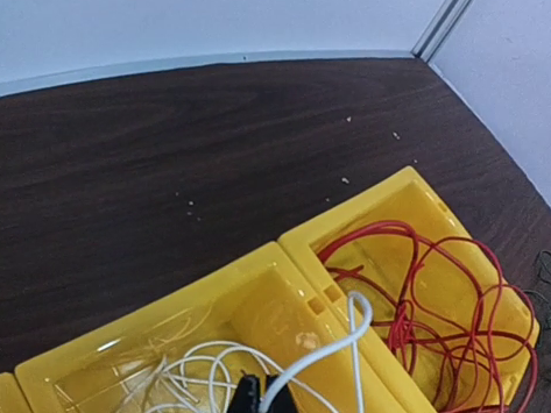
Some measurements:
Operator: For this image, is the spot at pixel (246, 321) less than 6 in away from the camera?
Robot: No
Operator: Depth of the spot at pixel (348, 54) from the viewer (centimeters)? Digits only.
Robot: 50.0
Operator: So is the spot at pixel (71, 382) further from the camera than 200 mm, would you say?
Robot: No
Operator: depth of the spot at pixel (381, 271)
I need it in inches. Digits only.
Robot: 11.0
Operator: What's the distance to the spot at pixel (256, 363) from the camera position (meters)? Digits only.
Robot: 0.209
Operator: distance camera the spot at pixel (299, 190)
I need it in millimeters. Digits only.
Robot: 306
